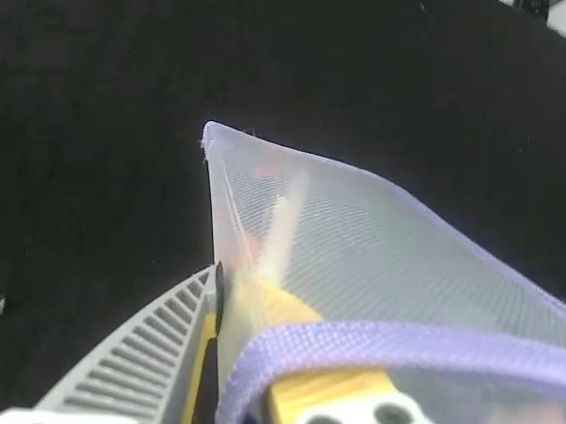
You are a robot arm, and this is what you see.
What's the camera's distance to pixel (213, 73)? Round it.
29 cm
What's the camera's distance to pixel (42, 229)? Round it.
25 cm
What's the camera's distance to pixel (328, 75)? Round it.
31 cm
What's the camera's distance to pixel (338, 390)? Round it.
8 cm
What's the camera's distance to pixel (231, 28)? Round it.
30 cm
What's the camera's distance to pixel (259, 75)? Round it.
30 cm
